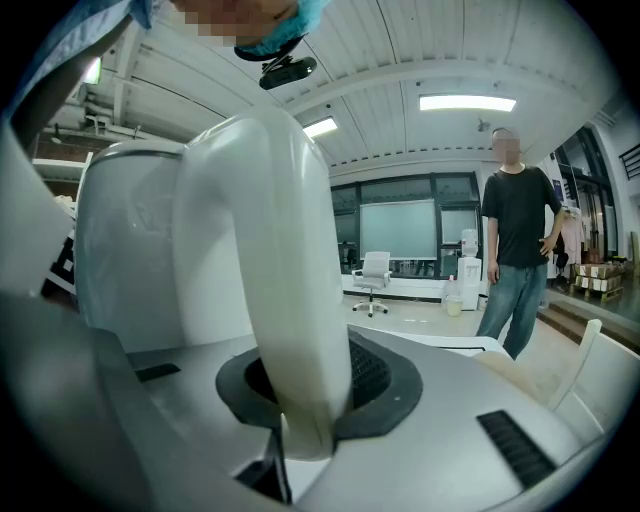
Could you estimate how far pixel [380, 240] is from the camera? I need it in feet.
10.2
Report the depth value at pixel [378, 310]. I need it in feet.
8.0
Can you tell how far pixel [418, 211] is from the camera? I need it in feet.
9.1
